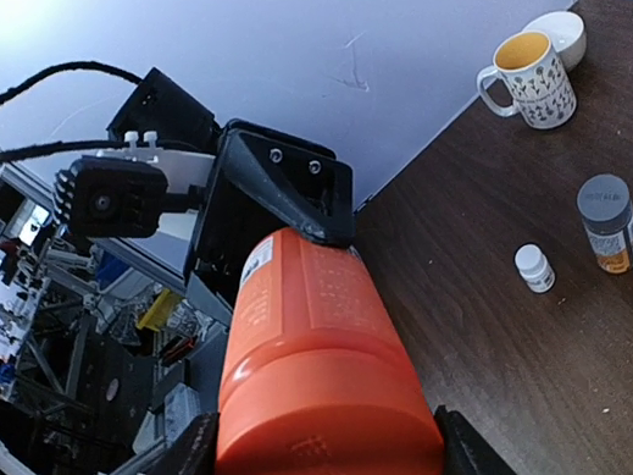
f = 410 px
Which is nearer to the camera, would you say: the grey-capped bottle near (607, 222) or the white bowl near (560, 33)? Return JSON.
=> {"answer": "grey-capped bottle"}
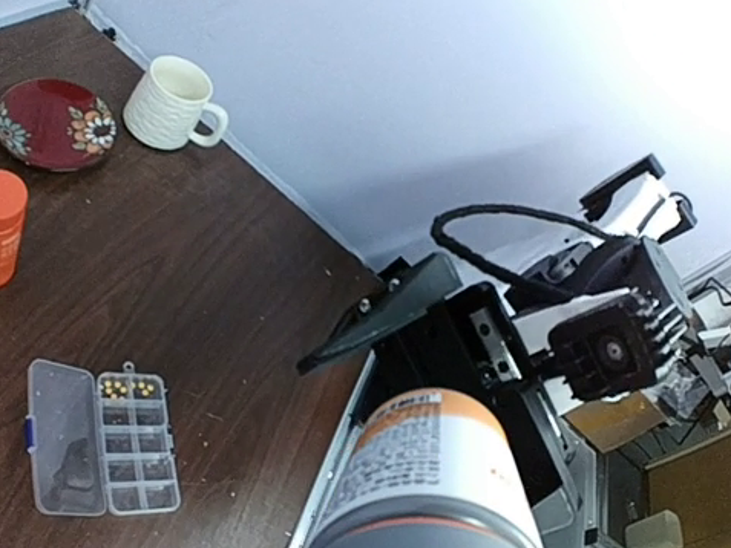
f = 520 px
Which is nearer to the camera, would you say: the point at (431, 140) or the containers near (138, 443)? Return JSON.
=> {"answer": "containers near (138, 443)"}
